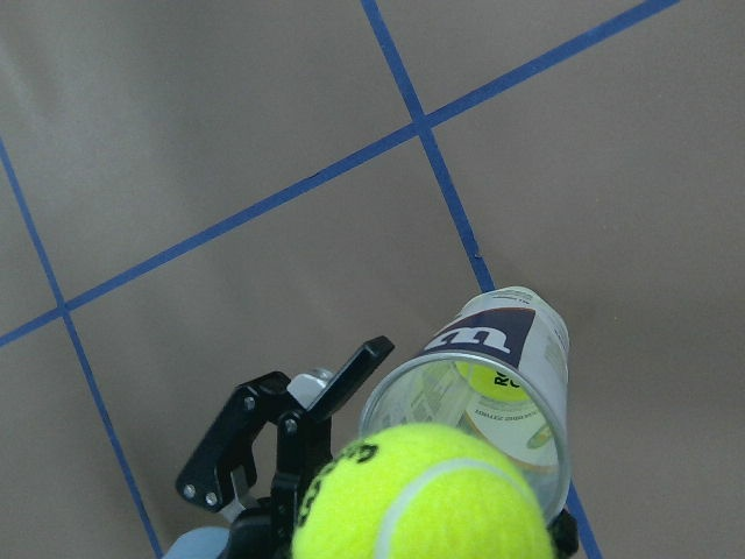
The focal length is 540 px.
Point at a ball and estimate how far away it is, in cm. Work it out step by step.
Position in the image: (414, 489)
Edge pixels: (307, 490), (531, 490)
Apparent span = 531 - 307 = 224 px
Actual span ≈ 5.1 cm
Distance from the camera = focal length × actual span / apparent span = 540 × 5.1 / 224 = 12.3 cm
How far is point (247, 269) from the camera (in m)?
0.449
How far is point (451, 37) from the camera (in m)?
0.371
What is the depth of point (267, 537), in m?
0.196
